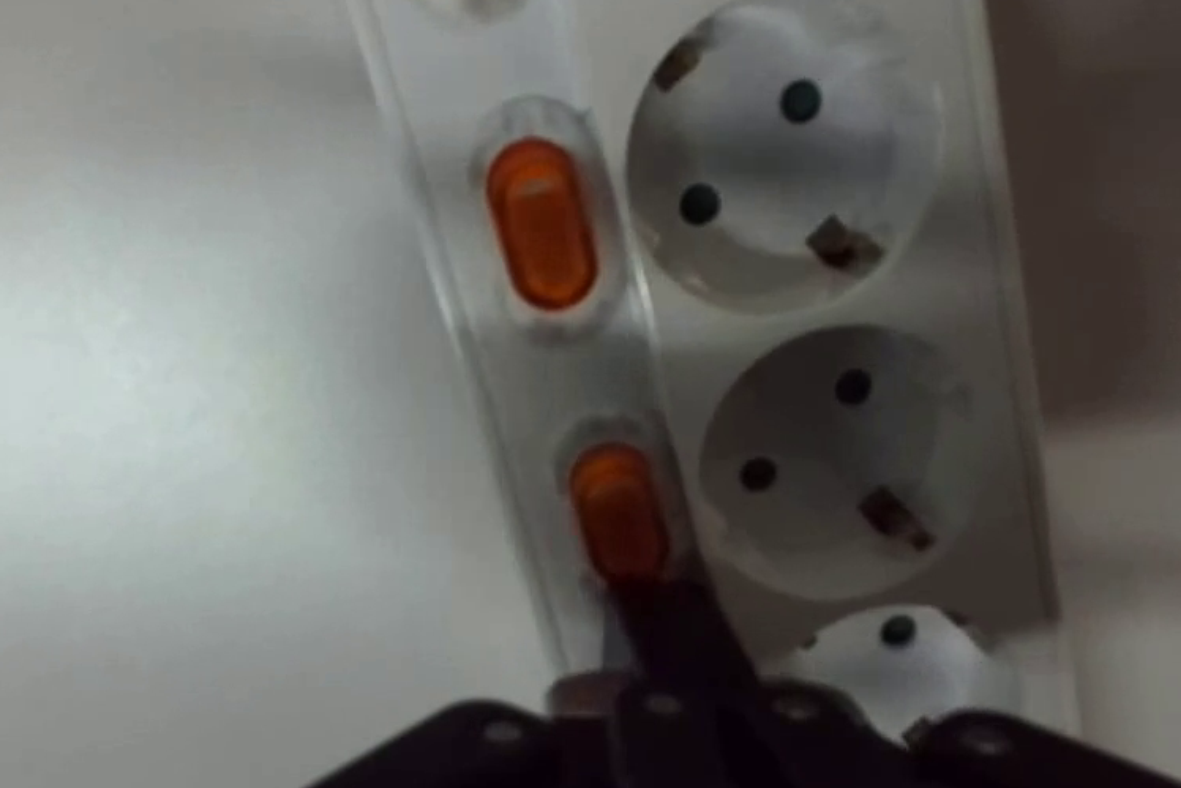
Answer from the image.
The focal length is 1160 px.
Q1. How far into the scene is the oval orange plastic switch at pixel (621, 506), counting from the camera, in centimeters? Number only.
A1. 16.3

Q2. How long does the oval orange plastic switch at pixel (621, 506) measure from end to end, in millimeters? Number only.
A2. 21

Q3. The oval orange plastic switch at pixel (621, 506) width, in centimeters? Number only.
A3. 1.2

